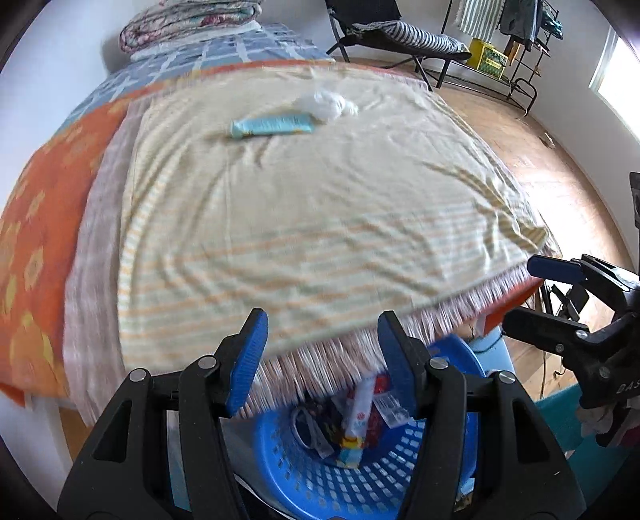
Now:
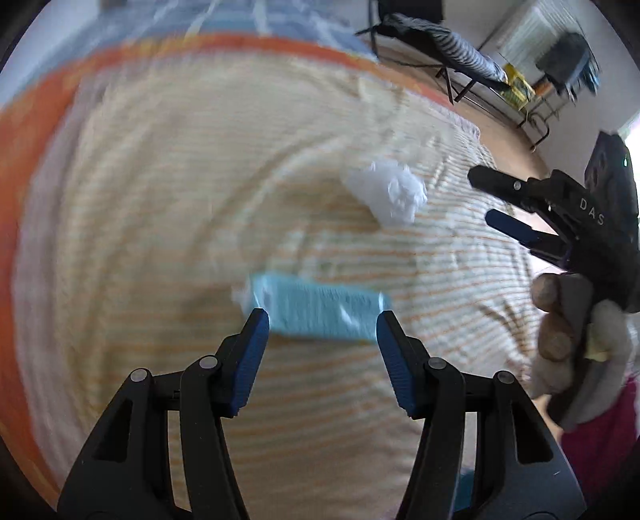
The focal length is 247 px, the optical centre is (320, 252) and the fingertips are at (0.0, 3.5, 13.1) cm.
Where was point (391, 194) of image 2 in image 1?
[316, 99]
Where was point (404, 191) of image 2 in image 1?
[325, 97]
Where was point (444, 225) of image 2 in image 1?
[377, 123]
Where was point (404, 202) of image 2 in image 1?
[327, 101]
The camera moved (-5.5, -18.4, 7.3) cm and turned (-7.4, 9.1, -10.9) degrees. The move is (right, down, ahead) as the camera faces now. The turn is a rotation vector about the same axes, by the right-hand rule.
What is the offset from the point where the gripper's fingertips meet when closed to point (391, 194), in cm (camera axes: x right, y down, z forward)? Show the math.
Same point in image 1: (316, 99)
Lens distortion: too large to triangulate
Depth by eye ≈ 16.8 cm
Right of the camera ≈ 5.0 cm
Down from the camera ≈ -4.1 cm
Offset = (right, down, depth) − fingertips = (5.0, -4.1, 16.8) − (0.0, 3.5, 13.1) = (5.0, -7.6, 3.7) cm
If I closed now, would that point be between the fingertips? no
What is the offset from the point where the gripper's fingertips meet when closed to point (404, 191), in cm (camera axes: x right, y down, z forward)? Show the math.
Same point in image 1: (325, 97)
Lens distortion: too large to triangulate
Depth by eye ≈ 17.1 cm
Right of the camera ≈ 6.2 cm
Down from the camera ≈ -4.5 cm
Offset = (right, down, depth) − fingertips = (6.2, -4.5, 17.1) − (0.0, 3.5, 13.1) = (6.2, -8.0, 4.0) cm
If I closed now, would that point be between the fingertips? no
